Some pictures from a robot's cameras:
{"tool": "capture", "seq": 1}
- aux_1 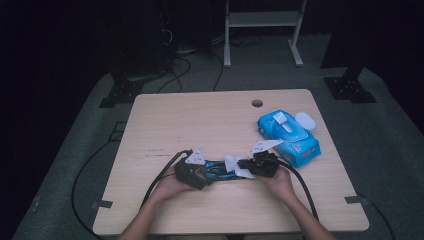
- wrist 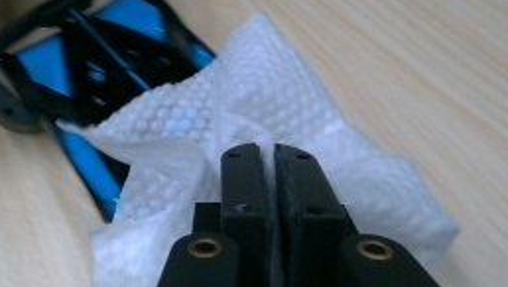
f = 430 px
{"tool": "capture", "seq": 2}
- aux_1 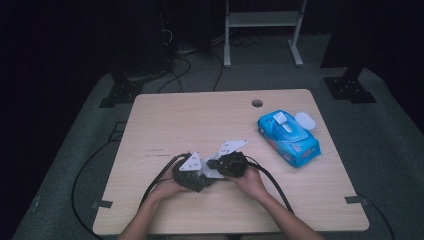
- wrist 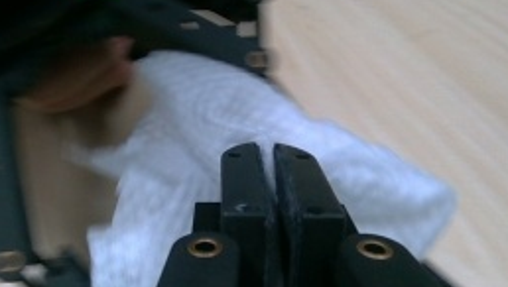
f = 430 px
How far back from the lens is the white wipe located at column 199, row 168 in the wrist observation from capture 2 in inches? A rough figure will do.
4 inches
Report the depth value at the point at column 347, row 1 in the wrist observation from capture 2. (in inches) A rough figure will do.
10 inches
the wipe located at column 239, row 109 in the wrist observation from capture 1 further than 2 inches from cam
yes
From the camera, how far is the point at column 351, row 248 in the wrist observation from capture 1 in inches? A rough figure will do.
3 inches
